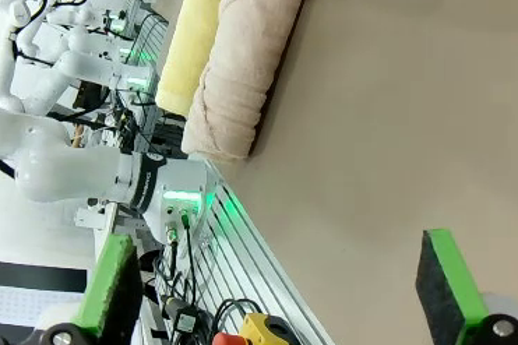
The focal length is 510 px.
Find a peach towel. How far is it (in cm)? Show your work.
Pixel: (247, 55)
Endpoints: (212, 50), (277, 70)
Size in the image = sqrt((277 - 212)^2 + (70 - 50)^2) = 68 px
Physical size: about 7.0 cm
Distance from the camera = focal length * physical size / size in the image = 510 * 7.0 / 68 = 52.5 cm
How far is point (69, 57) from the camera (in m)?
2.168
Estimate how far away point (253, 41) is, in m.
0.483
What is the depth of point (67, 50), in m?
2.254
